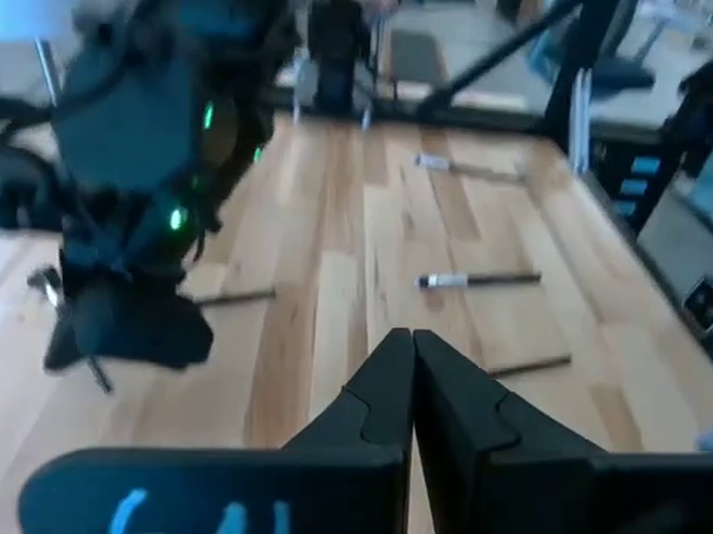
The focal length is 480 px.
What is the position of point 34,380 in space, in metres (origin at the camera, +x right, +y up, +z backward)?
(-0.227, -0.080, -0.345)

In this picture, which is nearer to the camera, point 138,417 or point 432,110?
point 138,417

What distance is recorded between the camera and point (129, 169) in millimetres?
210

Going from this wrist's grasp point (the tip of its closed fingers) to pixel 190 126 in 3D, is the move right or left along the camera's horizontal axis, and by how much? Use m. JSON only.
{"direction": "left", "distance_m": 0.085}

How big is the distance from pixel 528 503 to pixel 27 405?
0.377 metres

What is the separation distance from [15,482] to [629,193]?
0.910 meters

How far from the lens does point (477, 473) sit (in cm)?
6.2

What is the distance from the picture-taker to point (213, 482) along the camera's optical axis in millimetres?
35

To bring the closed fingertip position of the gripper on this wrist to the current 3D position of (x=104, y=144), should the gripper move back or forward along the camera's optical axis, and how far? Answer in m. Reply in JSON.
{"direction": "forward", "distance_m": 0.100}

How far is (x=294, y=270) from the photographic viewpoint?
468mm

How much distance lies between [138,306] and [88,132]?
0.303ft

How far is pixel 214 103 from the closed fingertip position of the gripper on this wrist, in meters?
0.173

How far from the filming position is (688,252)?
85.66 inches

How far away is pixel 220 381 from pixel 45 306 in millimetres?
167

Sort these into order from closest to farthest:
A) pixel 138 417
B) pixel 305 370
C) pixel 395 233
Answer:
pixel 138 417
pixel 305 370
pixel 395 233

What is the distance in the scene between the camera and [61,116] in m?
0.208

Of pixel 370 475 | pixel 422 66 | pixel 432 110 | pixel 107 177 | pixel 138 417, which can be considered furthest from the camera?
pixel 422 66

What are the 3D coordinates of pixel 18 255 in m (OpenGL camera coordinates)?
(-0.304, 0.010, -0.441)

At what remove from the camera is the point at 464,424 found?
66 mm

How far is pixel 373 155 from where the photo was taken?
677mm

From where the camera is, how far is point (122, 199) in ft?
0.893

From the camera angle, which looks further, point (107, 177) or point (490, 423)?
point (107, 177)

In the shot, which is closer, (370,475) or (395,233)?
(370,475)

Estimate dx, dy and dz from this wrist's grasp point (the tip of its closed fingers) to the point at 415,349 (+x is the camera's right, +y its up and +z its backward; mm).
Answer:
(-3, 4, 16)

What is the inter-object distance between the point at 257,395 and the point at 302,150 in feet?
1.305

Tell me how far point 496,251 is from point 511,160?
239 mm

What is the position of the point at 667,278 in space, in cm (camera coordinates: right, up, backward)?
(34.4, -1.2, -51.5)
